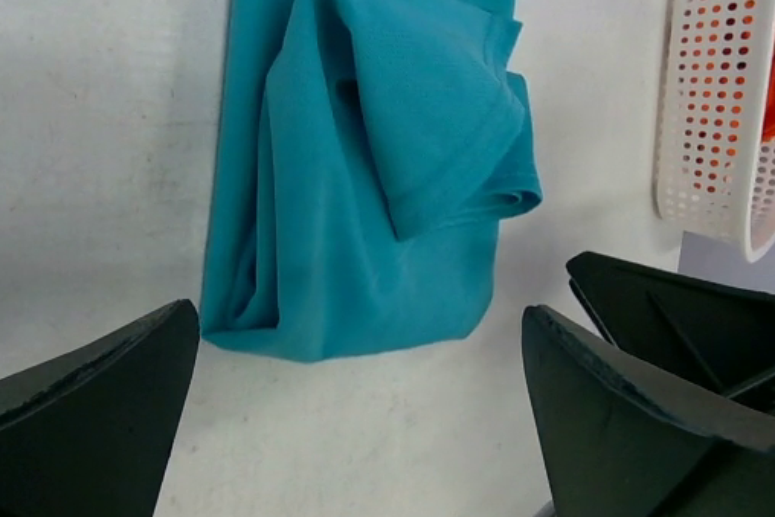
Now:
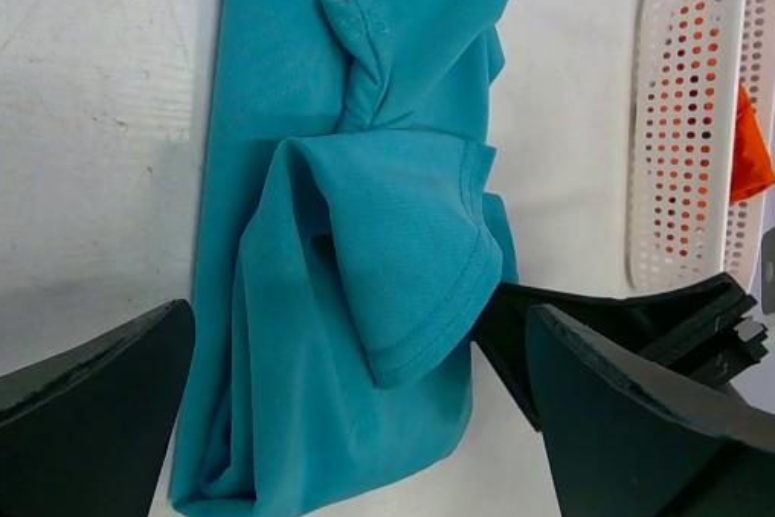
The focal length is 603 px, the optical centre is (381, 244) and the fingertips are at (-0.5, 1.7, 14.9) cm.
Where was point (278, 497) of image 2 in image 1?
[301, 325]
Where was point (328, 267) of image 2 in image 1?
[352, 113]
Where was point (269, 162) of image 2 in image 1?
out of view
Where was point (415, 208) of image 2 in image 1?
[439, 54]
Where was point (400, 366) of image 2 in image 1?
[420, 210]
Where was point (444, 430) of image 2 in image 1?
[464, 304]
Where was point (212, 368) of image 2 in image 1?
[238, 209]
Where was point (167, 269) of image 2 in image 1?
[186, 91]
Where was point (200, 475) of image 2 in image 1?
[227, 309]
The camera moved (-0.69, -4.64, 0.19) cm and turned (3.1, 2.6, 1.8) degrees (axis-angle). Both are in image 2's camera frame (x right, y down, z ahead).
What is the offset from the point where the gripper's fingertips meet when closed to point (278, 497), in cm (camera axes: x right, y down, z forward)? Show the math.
Same point in image 1: (301, 325)
Lens distortion: small
Without the rotation = (301, 325) rotated by (-3.1, -2.6, -1.8) degrees = (275, 362)
Shift in y = 362 − 497 = -135 px
Pixels from centre = 362 − 244 = 118 px
Depth = (focal length × move down − pixels from centre × move ahead) ÷ shift = (603 × (-4.64) − 118 × 0.19) ÷ (-135) = (-2797.92 − 22.42) ÷ (-135) = -2820.34 ÷ (-135) = 20.9 cm
Right of the camera = (x − centre x) × depth ÷ focal length = (278 − 381) × 20.9 ÷ 603 = -3.6 cm
Down from the camera = (y − centre y) × depth ÷ focal length = (497 − 244) × 20.9 ÷ 603 = 8.8 cm
From the fingertips = (right, down, depth) − fingertips = (-3.6, 8.8, 20.9) − (-0.5, 1.7, 14.9) = (-3.1, 7.1, 6.0) cm
Between the fingers? no
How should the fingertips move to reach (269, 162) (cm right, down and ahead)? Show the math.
Same point in image 1: out of view, so can't triangulate
Depth ≈ 20.9 cm
Right of the camera = (x − centre x) × depth ÷ focal length = (269 − 381) × 20.9 ÷ 603 = -3.9 cm
Down from the camera = (y − centre y) × depth ÷ focal length = (162 − 244) × 20.9 ÷ 603 = -2.8 cm
From the fingertips = (right, down, depth) − fingertips = (-3.9, -2.8, 20.9) − (-0.5, 1.7, 14.9) = (-3.4, -4.5, 6.0) cm
Between the fingers? no
